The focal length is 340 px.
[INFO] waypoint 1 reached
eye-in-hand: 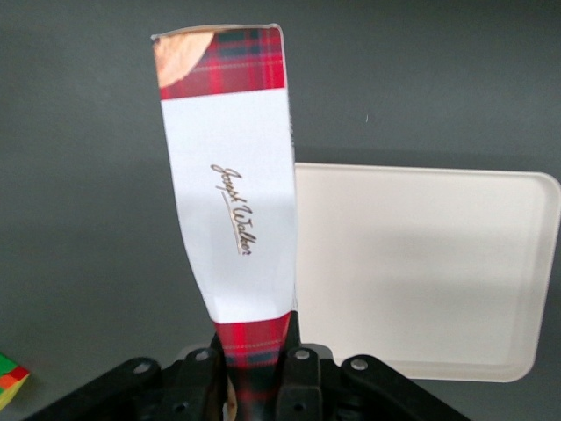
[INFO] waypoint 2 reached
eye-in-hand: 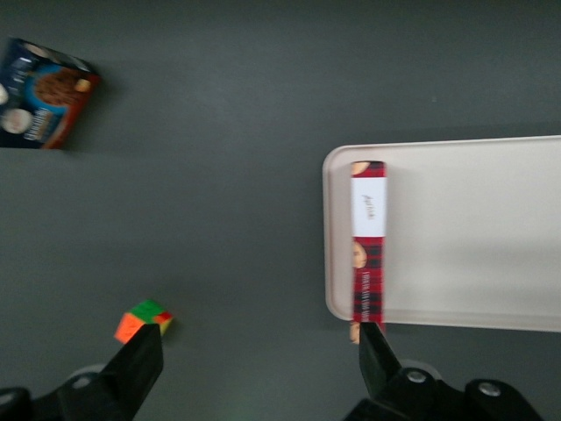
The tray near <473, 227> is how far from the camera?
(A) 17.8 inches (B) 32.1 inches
(A)

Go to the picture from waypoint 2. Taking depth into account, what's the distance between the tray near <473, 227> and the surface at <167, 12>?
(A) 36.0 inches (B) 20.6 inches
(B)

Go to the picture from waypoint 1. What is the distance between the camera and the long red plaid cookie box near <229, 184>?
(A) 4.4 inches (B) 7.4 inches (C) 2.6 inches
(A)

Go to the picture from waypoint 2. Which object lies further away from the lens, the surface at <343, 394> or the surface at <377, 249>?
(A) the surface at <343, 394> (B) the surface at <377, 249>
(A)

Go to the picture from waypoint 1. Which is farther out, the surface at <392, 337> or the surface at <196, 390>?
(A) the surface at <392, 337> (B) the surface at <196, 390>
(A)

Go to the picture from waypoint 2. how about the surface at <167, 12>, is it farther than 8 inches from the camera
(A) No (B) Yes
(B)

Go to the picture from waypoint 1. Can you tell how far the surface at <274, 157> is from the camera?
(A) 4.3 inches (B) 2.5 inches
(A)

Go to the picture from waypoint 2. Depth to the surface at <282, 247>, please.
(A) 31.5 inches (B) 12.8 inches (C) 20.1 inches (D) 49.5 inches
(C)

